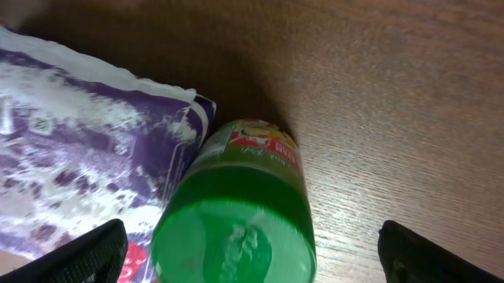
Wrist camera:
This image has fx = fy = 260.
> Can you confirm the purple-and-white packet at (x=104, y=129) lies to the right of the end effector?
no
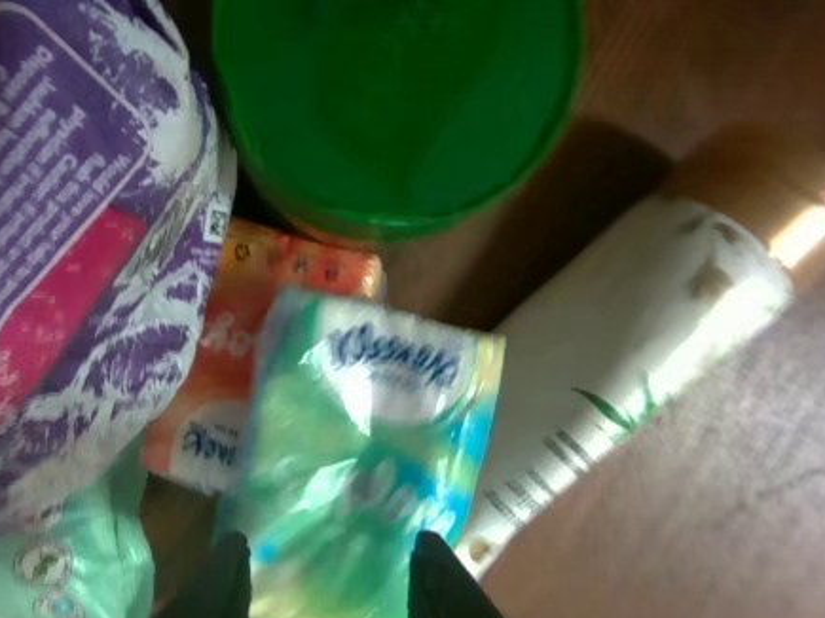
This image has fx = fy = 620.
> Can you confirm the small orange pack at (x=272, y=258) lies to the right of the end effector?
no
